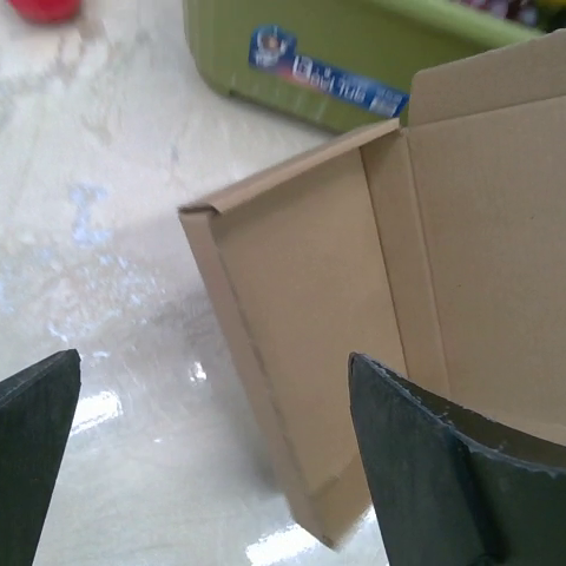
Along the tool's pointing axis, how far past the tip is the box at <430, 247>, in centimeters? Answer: around 10.7 cm
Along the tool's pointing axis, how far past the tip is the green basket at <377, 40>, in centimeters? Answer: around 22.1 cm
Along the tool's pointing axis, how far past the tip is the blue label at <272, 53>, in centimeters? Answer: around 26.1 cm
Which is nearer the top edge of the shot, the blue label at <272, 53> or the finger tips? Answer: the blue label at <272, 53>
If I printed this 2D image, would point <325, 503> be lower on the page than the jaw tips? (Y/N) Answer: Y
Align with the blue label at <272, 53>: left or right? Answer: right
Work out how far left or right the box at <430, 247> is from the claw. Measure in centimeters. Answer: right 11.8 cm
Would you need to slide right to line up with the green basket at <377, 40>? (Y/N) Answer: Y
